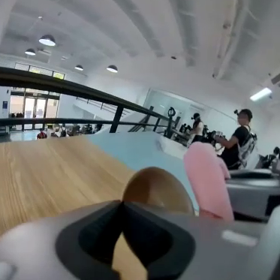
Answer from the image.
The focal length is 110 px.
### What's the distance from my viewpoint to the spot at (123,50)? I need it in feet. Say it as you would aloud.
sixteen feet

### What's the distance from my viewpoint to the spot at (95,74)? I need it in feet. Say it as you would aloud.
twenty-one feet

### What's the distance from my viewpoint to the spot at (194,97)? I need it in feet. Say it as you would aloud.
sixteen feet

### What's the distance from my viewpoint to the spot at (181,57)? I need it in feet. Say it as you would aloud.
fifteen feet

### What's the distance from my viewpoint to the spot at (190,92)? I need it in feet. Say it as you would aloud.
sixteen feet

